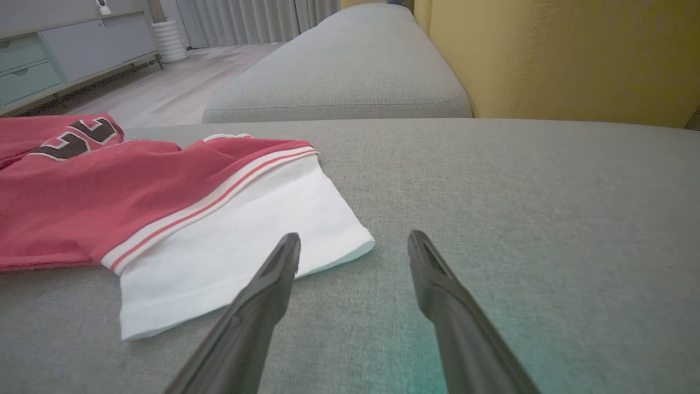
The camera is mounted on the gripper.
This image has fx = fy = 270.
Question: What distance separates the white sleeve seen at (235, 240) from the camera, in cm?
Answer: 16.6 cm

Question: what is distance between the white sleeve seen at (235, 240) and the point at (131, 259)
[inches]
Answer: 2.3 in

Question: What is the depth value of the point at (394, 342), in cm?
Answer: 11.9 cm

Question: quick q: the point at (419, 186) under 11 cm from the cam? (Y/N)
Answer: N

